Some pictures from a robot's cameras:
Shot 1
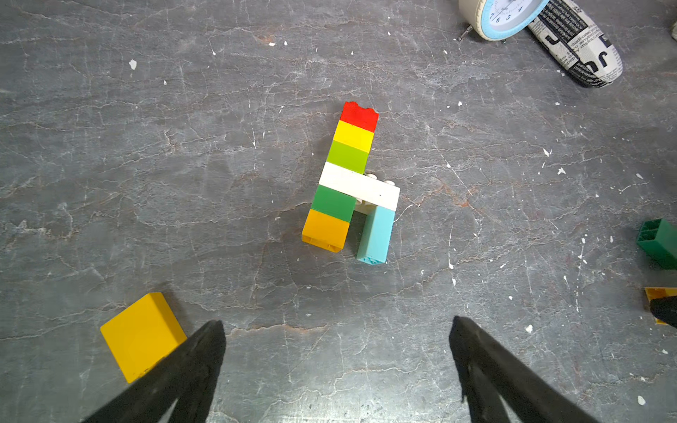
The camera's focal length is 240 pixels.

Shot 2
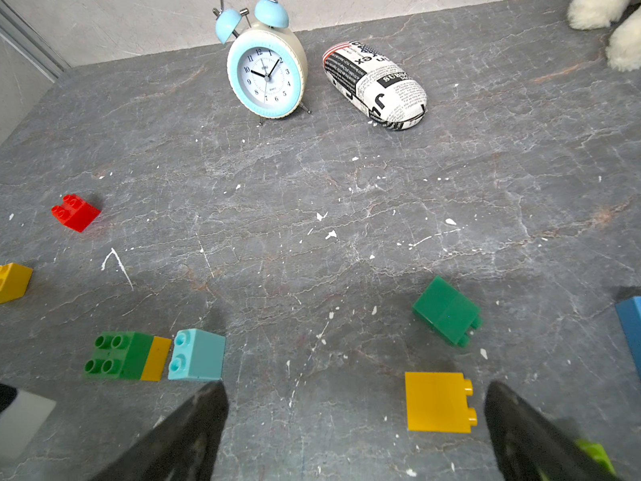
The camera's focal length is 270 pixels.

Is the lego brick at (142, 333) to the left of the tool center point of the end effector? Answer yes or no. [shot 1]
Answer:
Yes
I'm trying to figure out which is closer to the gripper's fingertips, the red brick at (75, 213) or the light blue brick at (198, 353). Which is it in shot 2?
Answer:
The light blue brick
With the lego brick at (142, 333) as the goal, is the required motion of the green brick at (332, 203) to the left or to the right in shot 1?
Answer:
Left
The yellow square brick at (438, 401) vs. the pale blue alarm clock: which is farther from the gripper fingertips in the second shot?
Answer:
The pale blue alarm clock
